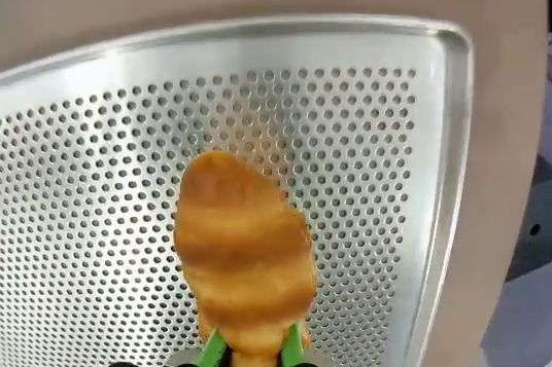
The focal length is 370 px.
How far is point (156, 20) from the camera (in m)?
0.16
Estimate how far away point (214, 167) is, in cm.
11.3
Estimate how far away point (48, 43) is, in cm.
15.7
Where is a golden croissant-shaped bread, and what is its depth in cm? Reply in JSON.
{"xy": [242, 243], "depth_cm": 11.2}
